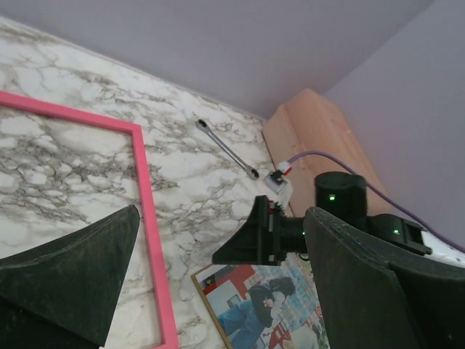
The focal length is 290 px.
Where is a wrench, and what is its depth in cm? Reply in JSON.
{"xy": [200, 123], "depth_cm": 76.9}
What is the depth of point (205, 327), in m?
0.48
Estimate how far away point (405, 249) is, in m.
0.37
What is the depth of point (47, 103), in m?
0.49
